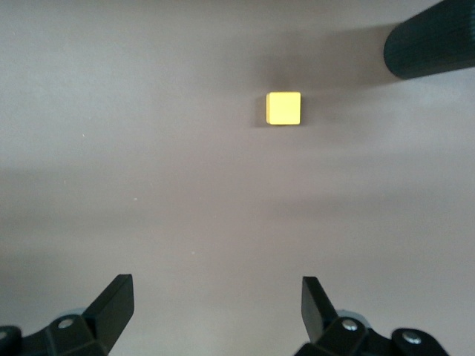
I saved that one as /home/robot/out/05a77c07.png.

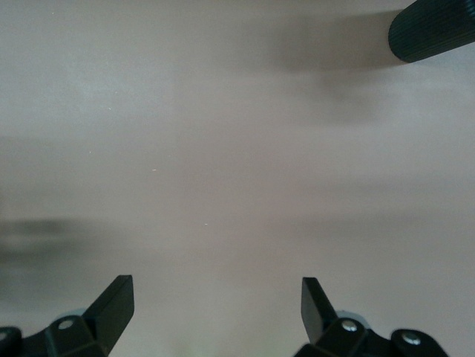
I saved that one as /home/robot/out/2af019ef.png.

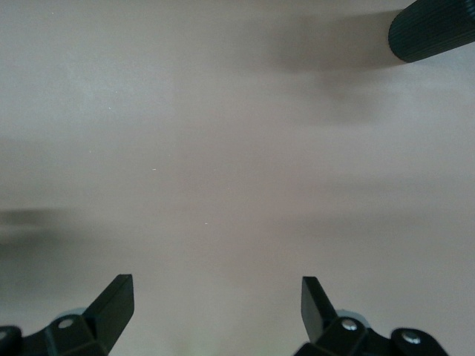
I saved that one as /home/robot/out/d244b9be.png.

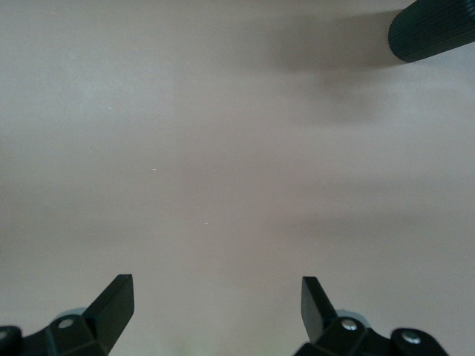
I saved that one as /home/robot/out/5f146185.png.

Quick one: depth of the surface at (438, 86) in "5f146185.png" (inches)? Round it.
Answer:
About 22 in from the camera.
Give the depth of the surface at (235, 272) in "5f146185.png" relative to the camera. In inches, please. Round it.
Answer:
About 25 in from the camera.
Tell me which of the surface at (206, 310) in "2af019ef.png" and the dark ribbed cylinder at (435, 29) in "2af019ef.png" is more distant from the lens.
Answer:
The surface at (206, 310) in "2af019ef.png", I'd say.
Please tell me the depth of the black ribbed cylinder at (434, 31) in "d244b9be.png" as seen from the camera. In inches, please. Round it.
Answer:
The camera is 16 in from the black ribbed cylinder at (434, 31) in "d244b9be.png".
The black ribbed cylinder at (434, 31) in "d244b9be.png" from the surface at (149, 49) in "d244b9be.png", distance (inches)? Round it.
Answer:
Roughly 18 in in a straight line.
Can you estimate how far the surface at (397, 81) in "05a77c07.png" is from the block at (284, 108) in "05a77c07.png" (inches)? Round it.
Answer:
About 9 in apart.
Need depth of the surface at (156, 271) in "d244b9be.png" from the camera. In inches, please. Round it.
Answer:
Around 24 in.
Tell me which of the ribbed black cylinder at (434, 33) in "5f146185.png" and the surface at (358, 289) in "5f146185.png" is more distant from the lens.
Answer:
Probably the surface at (358, 289) in "5f146185.png".
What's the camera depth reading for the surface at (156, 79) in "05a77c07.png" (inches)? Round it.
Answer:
The camera is 19 in from the surface at (156, 79) in "05a77c07.png".
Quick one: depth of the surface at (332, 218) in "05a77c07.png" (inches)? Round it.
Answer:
Close to 22 in.
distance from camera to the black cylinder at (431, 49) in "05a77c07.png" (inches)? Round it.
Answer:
The depth is 15 in.
